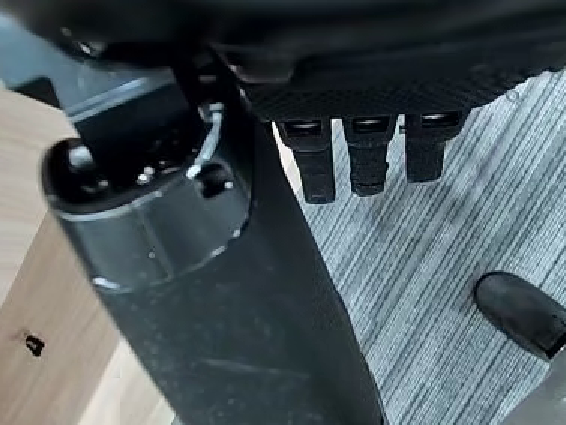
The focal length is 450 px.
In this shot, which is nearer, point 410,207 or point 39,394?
point 410,207

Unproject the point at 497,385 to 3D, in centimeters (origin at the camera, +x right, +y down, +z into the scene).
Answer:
(26.2, 21.1, 54.2)

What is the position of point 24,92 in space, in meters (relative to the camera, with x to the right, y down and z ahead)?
(-0.037, -0.017, 0.069)

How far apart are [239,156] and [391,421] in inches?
24.12

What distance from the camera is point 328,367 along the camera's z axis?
3.24 inches

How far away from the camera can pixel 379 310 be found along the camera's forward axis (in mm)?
611

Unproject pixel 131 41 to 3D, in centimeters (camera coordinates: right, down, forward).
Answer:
(-1.9, -2.1, 5.9)

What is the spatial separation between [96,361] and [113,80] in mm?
699

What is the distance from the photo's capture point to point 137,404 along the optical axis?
0.672m

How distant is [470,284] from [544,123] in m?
0.216

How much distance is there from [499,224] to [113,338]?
55.0 centimetres

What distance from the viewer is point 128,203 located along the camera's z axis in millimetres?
65

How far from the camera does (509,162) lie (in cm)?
55.8

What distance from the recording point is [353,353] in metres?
0.091

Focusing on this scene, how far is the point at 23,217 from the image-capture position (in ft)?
2.318

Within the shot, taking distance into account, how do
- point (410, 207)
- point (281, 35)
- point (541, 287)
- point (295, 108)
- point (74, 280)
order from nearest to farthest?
1. point (281, 35)
2. point (295, 108)
3. point (541, 287)
4. point (410, 207)
5. point (74, 280)

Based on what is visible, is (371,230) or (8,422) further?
(8,422)

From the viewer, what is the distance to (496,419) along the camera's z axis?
0.539m

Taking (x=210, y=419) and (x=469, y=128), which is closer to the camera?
(x=210, y=419)

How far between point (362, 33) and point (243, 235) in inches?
1.28

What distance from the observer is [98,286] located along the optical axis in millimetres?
73

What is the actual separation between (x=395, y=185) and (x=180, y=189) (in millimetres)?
578

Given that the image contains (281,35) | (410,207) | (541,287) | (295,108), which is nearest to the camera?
(281,35)
